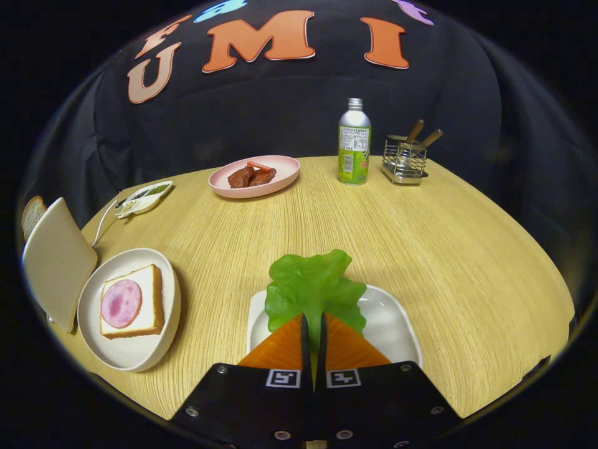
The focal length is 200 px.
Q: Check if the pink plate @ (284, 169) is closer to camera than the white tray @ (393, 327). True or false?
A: false
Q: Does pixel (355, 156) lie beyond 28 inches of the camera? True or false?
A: false
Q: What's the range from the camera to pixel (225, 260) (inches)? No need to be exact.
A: 10 inches
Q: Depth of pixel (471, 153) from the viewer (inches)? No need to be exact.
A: 22 inches
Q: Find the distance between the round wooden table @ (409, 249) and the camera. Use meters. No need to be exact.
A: 0.23 meters
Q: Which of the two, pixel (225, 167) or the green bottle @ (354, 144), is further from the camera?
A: pixel (225, 167)
